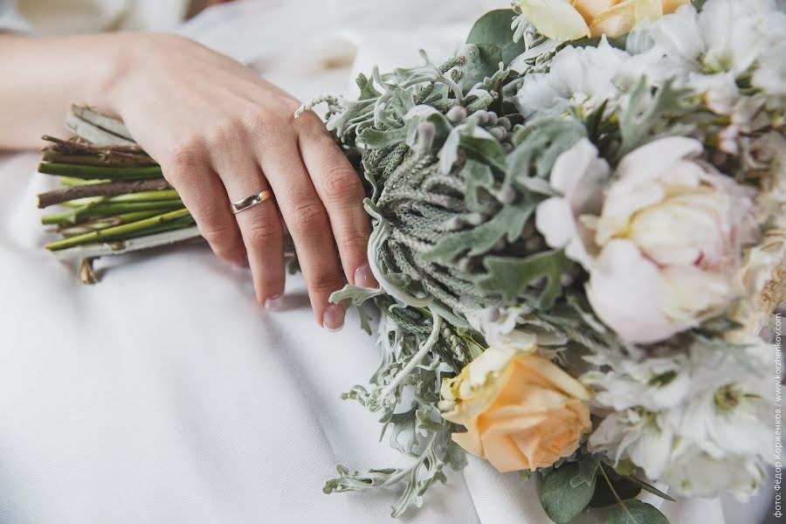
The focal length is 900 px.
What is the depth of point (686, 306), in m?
0.35
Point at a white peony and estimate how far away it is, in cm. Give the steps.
Position in the image: (651, 235)
Endpoints: (555, 165), (733, 294)
Span in pixels = √((733 − 555)² + (294 − 165)²) = 220 px
Real span ≈ 8.7 cm
Distance = focal length × real span / span in pixels = 900 × 8.7 / 220 = 35.6 cm
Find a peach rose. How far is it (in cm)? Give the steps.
Position in the image: (516, 410)
Endpoints: (441, 392), (591, 427)
Span in pixels = √((591 − 441)² + (427 − 392)²) = 154 px
Real span ≈ 7.0 cm
Distance = focal length × real span / span in pixels = 900 × 7.0 / 154 = 40.9 cm
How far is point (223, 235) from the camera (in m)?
0.54
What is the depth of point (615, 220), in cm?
35.9
